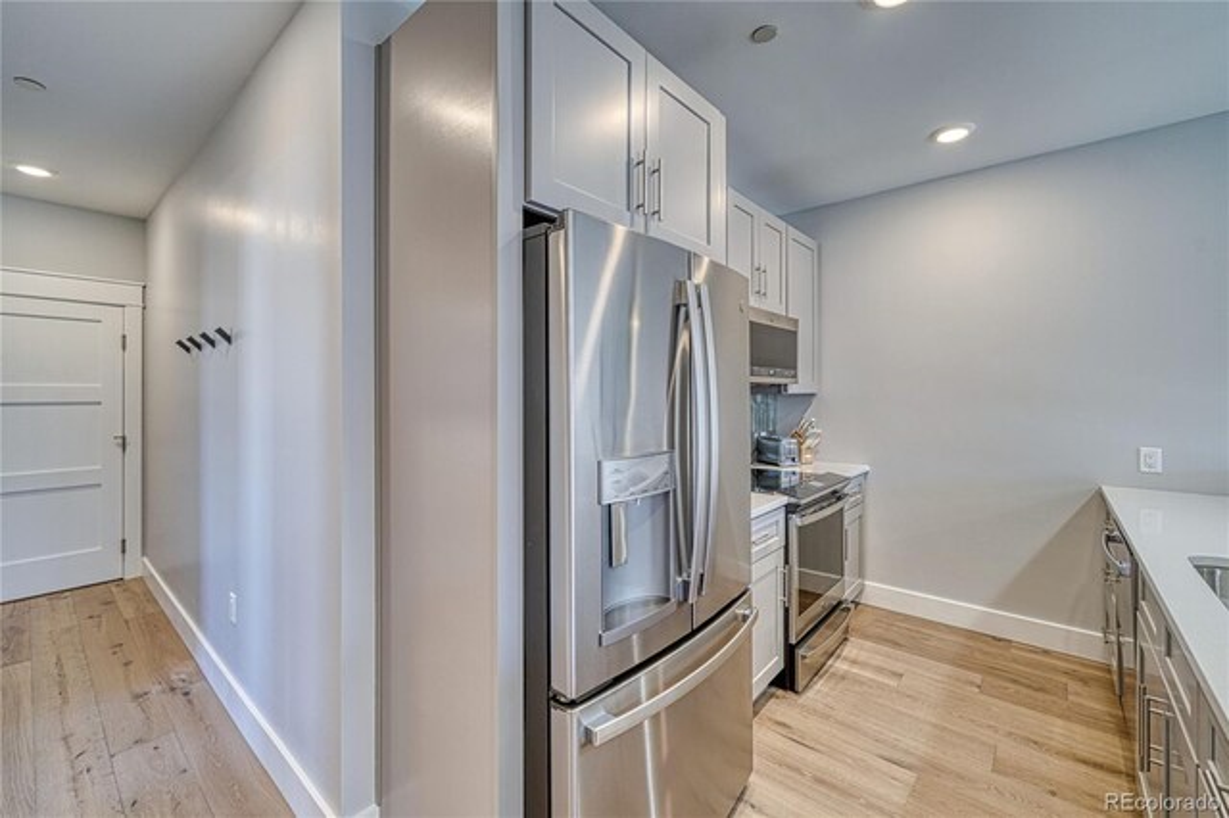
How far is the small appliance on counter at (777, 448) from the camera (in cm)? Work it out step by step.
Edges: (754, 447), (800, 452)
Physical size ≈ 28.1 cm
Size in pixels = sqrt((800 - 754)^2 + (452 - 447)^2) = 46 px
Focal length ≈ 530 px
Distance from the camera = focal length * physical size / size in pixels = 530 * 28.1 / 46 = 323.8 cm
